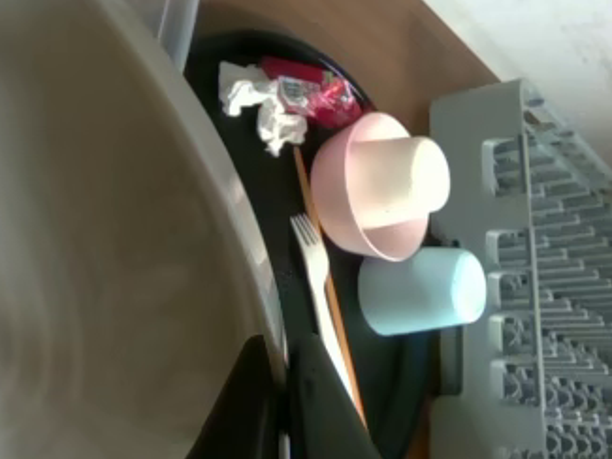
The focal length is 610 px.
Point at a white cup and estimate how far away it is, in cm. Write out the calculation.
Pixel: (398, 177)
Edge pixels: (349, 186), (449, 177)
Span in the image = sqrt((449 - 349)^2 + (186 - 177)^2) = 100 px
Actual span: about 7.7 cm
Depth = focal length * actual span / span in the image = 610 * 7.7 / 100 = 47.0 cm
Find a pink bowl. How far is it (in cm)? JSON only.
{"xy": [390, 243], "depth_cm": 48.8}
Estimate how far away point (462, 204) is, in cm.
62.0
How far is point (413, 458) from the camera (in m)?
0.530
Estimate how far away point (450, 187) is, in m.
0.633
